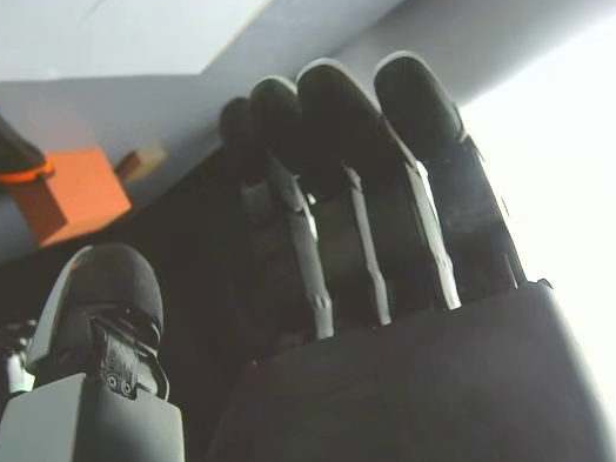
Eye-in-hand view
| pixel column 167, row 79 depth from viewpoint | 28.5 centimetres |
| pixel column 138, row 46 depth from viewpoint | 22.8 centimetres |
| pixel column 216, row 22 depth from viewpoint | 24.2 centimetres |
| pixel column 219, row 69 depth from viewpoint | 31.0 centimetres |
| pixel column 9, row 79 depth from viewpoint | 19.9 centimetres |
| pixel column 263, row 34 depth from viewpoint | 28.8 centimetres |
